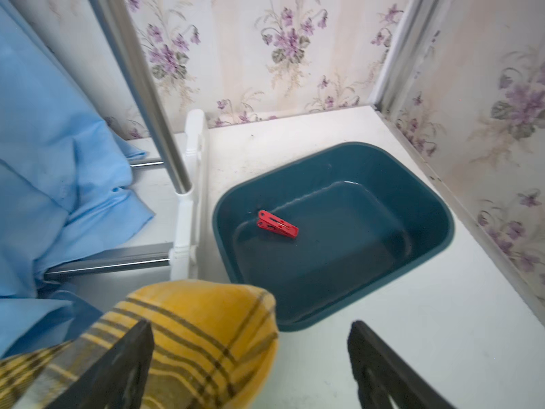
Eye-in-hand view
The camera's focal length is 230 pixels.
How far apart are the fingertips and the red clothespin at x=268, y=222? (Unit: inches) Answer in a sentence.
Measured at the fingertips, my distance to the red clothespin at x=268, y=222 is 8.2 inches.
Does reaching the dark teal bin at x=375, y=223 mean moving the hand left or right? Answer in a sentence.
Aligning the TCP with the dark teal bin at x=375, y=223 requires a shift to the right.
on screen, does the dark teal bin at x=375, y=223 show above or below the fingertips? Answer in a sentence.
In the image, the dark teal bin at x=375, y=223 is above the fingertips.
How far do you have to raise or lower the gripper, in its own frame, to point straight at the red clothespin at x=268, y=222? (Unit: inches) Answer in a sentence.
The up/down move of the end effector in its own frame that lines it up with the red clothespin at x=268, y=222 is 2.6 inches down.
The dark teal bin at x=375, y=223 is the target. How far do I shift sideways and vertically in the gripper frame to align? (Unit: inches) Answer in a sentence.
The sideways and vertical offset from the gripper's axis to the dark teal bin at x=375, y=223 is 6.8 inches right and 3.0 inches down.
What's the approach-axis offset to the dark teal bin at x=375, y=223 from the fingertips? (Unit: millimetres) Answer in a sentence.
Along where the gripper points, the separation between its tips and the dark teal bin at x=375, y=223 is 208 millimetres.
